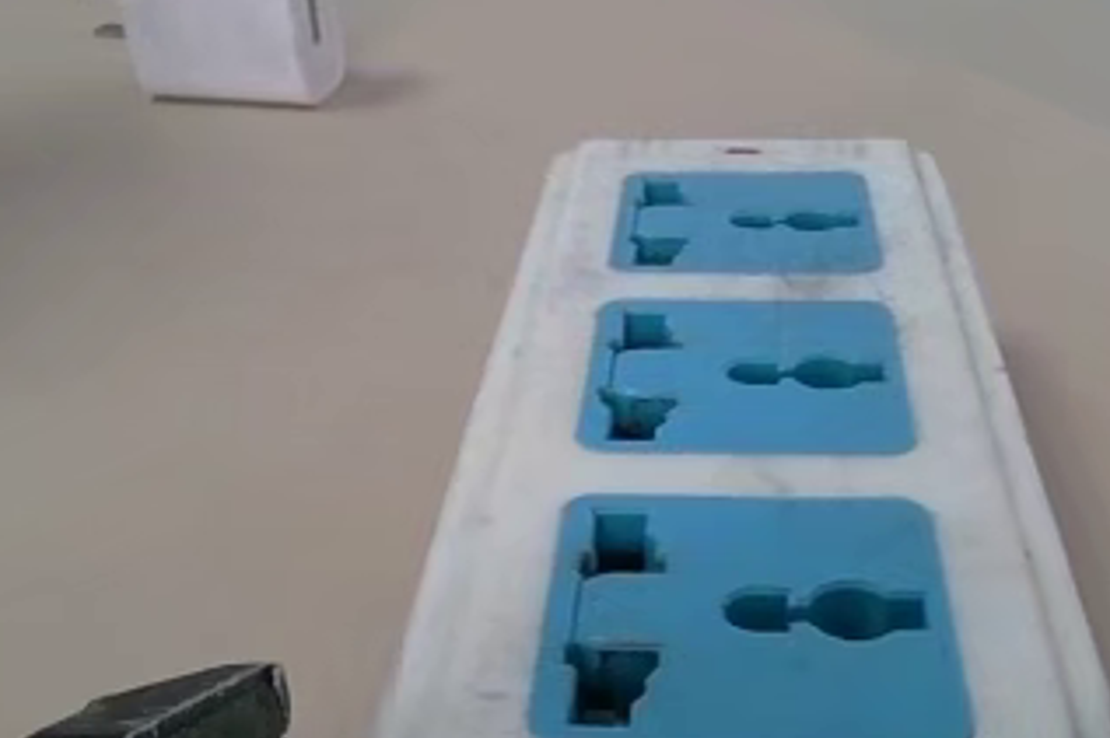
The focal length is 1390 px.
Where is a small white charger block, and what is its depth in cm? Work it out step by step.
Pixel: (218, 12)
Edge pixels: (120, 13), (337, 13)
Size in the image = 337 - 120 = 217 px
Real size ≈ 4.6 cm
Depth = focal length * real size / size in the image = 1390 * 4.6 / 217 = 29.5 cm
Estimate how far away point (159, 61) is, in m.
0.300
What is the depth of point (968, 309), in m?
0.151
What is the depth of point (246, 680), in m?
0.101
